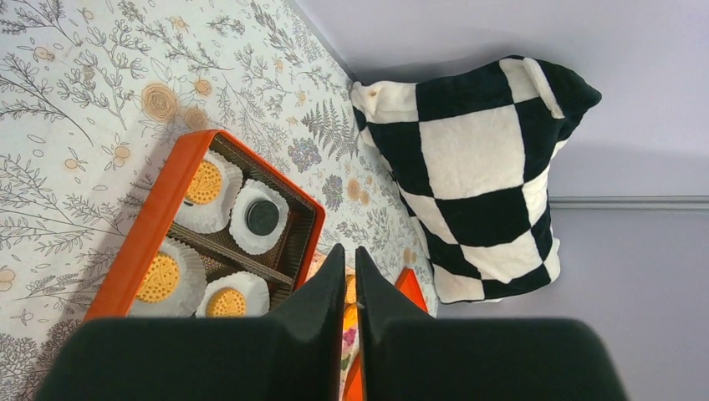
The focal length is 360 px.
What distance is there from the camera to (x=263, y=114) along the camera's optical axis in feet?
1.573

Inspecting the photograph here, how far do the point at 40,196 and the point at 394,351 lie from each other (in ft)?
1.190

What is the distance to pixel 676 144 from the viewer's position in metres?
0.683

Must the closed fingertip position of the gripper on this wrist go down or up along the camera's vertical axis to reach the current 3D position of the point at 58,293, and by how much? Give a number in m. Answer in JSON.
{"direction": "down", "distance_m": 0.056}

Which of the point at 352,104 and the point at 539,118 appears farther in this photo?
the point at 352,104

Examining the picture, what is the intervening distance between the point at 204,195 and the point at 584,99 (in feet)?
1.727

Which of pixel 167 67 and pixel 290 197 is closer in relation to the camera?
pixel 167 67

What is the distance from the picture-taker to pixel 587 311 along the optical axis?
34.36 inches

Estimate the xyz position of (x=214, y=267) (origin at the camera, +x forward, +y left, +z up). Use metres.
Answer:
(0.408, 0.162, -0.072)

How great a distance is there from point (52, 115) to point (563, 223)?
1.077m

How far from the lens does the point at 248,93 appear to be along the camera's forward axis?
1.504ft

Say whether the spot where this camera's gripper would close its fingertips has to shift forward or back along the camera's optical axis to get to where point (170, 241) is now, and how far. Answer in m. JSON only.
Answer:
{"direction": "forward", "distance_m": 0.203}

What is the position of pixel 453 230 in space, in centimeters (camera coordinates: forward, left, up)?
(72.9, -19.7, -5.2)

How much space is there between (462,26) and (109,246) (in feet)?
1.706

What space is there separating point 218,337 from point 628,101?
2.502ft

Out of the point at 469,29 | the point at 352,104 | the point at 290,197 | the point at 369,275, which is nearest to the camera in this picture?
the point at 369,275

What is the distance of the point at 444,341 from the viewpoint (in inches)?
1.26

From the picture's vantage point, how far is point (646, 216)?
2.916 feet

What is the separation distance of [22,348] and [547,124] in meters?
0.666

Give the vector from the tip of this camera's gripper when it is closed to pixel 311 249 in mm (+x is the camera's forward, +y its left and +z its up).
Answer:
(328, 57, -41)

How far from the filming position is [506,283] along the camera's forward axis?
844 mm

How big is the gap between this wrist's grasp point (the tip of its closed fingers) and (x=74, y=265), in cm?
28.9

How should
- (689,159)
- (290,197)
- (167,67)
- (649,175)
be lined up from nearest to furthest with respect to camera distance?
(167,67) < (290,197) < (689,159) < (649,175)

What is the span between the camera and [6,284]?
0.270 m

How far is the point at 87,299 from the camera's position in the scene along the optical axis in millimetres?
313

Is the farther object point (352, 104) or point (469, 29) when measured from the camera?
point (352, 104)

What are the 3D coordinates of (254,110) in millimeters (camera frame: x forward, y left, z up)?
(467, 133, 122)
